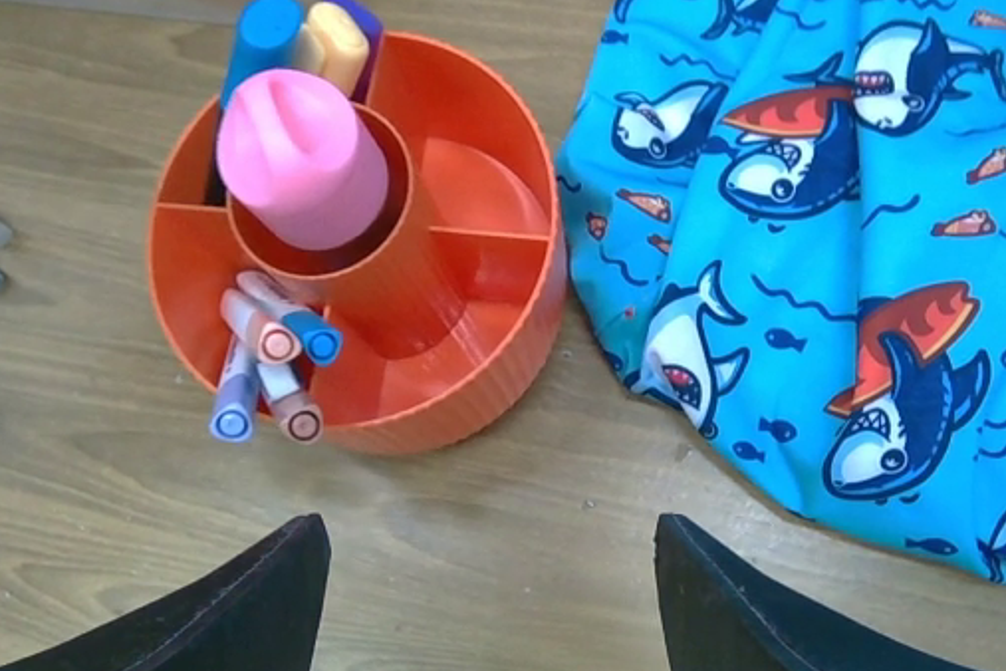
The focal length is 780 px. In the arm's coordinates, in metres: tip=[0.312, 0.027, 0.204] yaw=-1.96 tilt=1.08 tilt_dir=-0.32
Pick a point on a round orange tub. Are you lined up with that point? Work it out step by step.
Round orange tub: pixel (445, 298)
Going straight down, the gripper lands at: (564, 568)
Error right in the image ~ -0.040 m
Error up in the image ~ 0.103 m
Image right, in the arm's axes = (cos(yaw), sin(yaw)) = (cos(-1.96), sin(-1.96)) = (-0.379, -0.925)
Image up, in the arm's axes = (-sin(yaw), cos(yaw)) = (0.925, -0.379)
Move = error right * image right + error up * image up = -0.040 * (-0.379, -0.925) + 0.103 * (0.925, -0.379) = (0.110, -0.002) m
Target = tip + move = (0.312, 0.027) + (0.110, -0.002) = (0.422, 0.025) m
Length of the move = sqrt(0.110**2 + (-0.002)**2) = 0.110 m
Lined up (within 0.02 m)? 0.110 >= 0.02, so no
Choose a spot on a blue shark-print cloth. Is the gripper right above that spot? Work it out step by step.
Blue shark-print cloth: pixel (856, 177)
Going straight down, the gripper lands at: (564, 568)
Error right in the image ~ 0.124 m
Error up in the image ~ 0.151 m
Image right, in the arm's axes = (cos(yaw), sin(yaw)) = (cos(-1.96), sin(-1.96)) = (-0.379, -0.925)
Image up, in the arm's axes = (-sin(yaw), cos(yaw)) = (0.925, -0.379)
Move = error right * image right + error up * image up = 0.124 * (-0.379, -0.925) + 0.151 * (0.925, -0.379) = (0.093, -0.172) m
Target = tip + move = (0.312, 0.027) + (0.093, -0.172) = (0.405, -0.145) m
Length of the move = sqrt(0.093**2 + (-0.172)**2) = 0.196 m
Lined up (within 0.02 m)? 0.196 >= 0.02, so no
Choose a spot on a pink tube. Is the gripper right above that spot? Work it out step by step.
Pink tube: pixel (300, 159)
Going straight down, the gripper lands at: (564, 568)
Error right in the image ~ -0.056 m
Error up in the image ~ 0.102 m
Image right, in the arm's axes = (cos(yaw), sin(yaw)) = (cos(-1.96), sin(-1.96)) = (-0.379, -0.925)
Image up, in the arm's axes = (-sin(yaw), cos(yaw)) = (0.925, -0.379)
Move = error right * image right + error up * image up = -0.056 * (-0.379, -0.925) + 0.102 * (0.925, -0.379) = (0.116, 0.013) m
Target = tip + move = (0.312, 0.027) + (0.116, 0.013) = (0.428, 0.040) m
Length of the move = sqrt(0.116**2 + 0.013**2) = 0.117 m
Lined up (within 0.02 m)? 0.117 >= 0.02, so no
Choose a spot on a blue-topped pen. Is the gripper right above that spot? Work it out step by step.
Blue-topped pen: pixel (268, 24)
Going straight down, the gripper lands at: (564, 568)
Error right in the image ~ -0.071 m
Error up in the image ~ 0.151 m
Image right, in the arm's axes = (cos(yaw), sin(yaw)) = (cos(-1.96), sin(-1.96)) = (-0.379, -0.925)
Image up, in the arm's axes = (-sin(yaw), cos(yaw)) = (0.925, -0.379)
Move = error right * image right + error up * image up = -0.071 * (-0.379, -0.925) + 0.151 * (0.925, -0.379) = (0.167, 0.008) m
Target = tip + move = (0.312, 0.027) + (0.167, 0.008) = (0.479, 0.035) m
Length of the move = sqrt(0.167**2 + 0.008**2) = 0.167 m
Lined up (within 0.02 m)? 0.167 >= 0.02, so no
